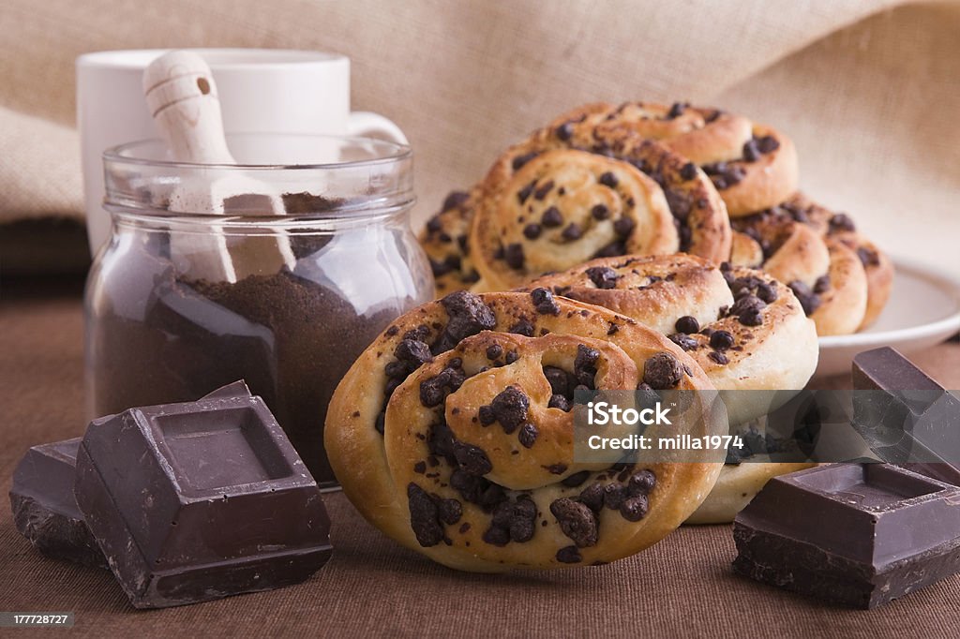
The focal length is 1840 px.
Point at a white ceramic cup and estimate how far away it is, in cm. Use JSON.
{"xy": [241, 104], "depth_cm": 59.9}
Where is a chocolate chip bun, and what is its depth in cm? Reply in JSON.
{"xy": [506, 433], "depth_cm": 44.2}
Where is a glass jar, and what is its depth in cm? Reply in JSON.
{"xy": [249, 275], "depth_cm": 50.9}
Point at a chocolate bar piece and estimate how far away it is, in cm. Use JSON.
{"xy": [199, 501], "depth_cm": 43.6}
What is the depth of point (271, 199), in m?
0.513
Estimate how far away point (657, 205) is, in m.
0.571
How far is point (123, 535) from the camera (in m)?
0.443
